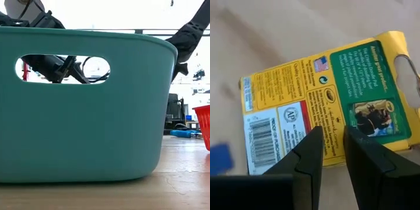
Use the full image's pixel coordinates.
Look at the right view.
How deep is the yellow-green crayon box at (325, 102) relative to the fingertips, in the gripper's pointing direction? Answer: 1 centimetre.
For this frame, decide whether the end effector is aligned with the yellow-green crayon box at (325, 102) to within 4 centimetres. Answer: Yes.
